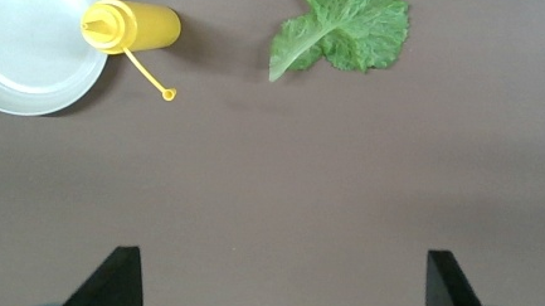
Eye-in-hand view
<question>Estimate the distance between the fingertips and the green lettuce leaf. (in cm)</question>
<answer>39.3 centimeters</answer>
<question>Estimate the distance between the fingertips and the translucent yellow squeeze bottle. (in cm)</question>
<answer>30.6 centimeters</answer>
